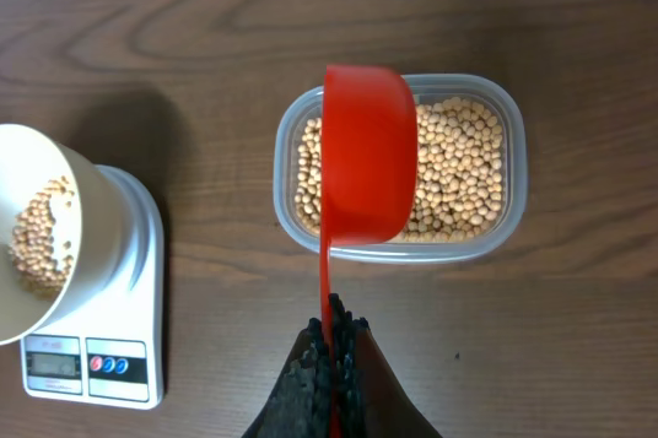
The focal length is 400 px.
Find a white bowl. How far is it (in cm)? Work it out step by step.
Location: (3, 162)
Edge pixels: (31, 129), (31, 331)
Apparent size = 331 − 129 = 202 px
Real size ≈ 15.9 cm
Distance = focal length × real size / apparent size = 400 × 15.9 / 202 = 31.5 cm
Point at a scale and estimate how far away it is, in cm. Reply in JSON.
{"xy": [90, 356], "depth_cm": 36.6}
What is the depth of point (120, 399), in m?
0.36
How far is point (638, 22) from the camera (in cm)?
29.2
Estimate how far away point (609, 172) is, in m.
0.29
